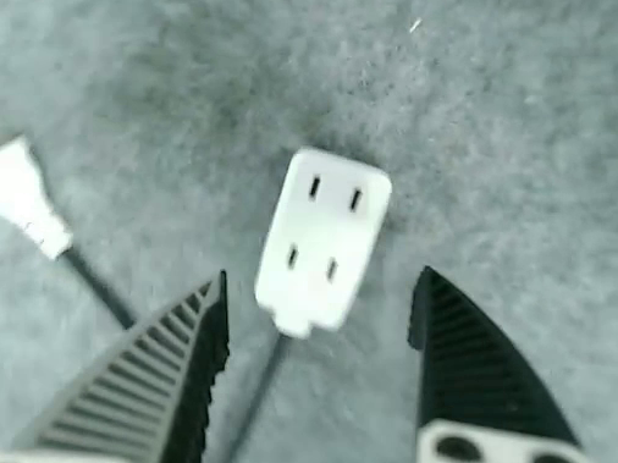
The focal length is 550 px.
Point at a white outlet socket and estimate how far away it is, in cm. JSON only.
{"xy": [325, 233], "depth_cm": 15.9}
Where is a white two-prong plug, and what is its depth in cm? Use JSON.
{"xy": [14, 194], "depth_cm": 18.7}
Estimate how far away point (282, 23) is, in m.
0.170
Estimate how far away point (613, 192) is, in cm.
16.1
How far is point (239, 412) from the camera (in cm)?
19.3
